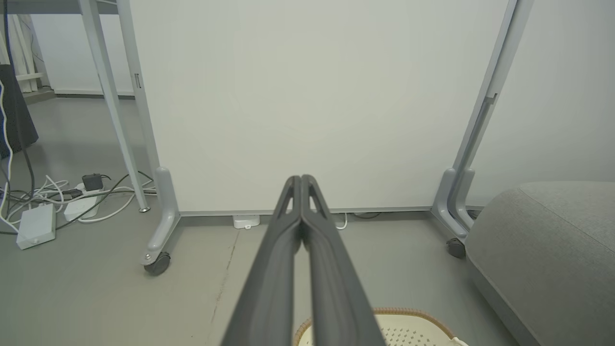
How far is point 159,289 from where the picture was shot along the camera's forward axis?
0.61 meters

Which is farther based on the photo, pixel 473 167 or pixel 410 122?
pixel 473 167

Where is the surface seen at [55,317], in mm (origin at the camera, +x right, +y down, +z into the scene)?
(-615, 373, 521)

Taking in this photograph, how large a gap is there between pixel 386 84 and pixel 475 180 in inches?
20.78

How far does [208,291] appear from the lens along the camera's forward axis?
613 mm

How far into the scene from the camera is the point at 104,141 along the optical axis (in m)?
1.52

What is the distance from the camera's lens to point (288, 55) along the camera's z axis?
60.7 centimetres

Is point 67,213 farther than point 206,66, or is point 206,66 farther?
point 67,213

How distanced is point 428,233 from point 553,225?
0.45 metres

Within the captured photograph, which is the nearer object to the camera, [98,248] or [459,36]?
[459,36]

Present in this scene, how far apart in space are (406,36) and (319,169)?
0.45m

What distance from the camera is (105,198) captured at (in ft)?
3.11

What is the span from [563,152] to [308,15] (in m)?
1.04

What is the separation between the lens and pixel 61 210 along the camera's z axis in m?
0.85

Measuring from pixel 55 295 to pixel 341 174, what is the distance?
868mm

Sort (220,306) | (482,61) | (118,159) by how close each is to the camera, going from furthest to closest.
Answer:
(118,159) → (482,61) → (220,306)

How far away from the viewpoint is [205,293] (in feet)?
2.00

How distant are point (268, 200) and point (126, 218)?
54.9 cm

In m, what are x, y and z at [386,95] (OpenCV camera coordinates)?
(0.230, -0.203, 0.680)

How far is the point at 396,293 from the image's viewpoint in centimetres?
64.1

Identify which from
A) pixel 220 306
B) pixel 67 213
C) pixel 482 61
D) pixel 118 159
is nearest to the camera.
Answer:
pixel 220 306

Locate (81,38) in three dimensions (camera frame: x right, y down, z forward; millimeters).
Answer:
(-2414, -1359, 2350)

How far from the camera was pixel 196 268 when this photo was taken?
0.68 metres
